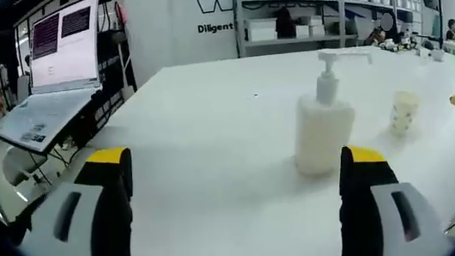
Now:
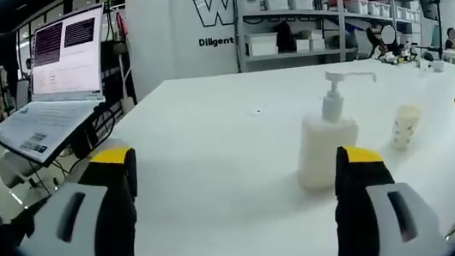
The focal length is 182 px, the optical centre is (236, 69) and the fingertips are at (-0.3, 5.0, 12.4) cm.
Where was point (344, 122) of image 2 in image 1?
[340, 105]
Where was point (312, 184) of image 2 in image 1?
[309, 170]
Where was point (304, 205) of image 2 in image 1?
[300, 191]
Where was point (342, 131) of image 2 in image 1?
[338, 114]
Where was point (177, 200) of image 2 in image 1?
[173, 187]
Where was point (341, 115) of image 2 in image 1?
[336, 97]
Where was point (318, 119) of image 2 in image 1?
[313, 102]
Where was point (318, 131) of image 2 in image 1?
[313, 114]
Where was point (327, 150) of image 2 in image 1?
[323, 135]
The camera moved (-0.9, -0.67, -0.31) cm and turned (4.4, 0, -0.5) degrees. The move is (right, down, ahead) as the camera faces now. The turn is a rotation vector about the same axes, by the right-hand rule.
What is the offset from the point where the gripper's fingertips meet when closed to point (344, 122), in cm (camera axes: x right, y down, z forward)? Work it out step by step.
In image 1: (340, 105)
Lens distortion: too large to triangulate
Depth by eye ~ 21.3 cm
Right of the camera ~ 15.0 cm
Down from the camera ~ 7.4 cm
From the fingertips = (right, down, depth) - fingertips = (15.0, 7.4, 21.3) - (-0.3, 5.0, 12.4) = (15.3, 2.4, 8.9) cm
Between the fingers? no
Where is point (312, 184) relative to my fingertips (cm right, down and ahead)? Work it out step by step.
In image 1: (309, 170)
Lens distortion: too large to triangulate
Depth by eye ~ 23.0 cm
Right of the camera ~ 12.2 cm
Down from the camera ~ 18.3 cm
From the fingertips = (right, down, depth) - fingertips = (12.2, 18.3, 23.0) - (-0.3, 5.0, 12.4) = (12.5, 13.3, 10.6) cm
Between the fingers? no
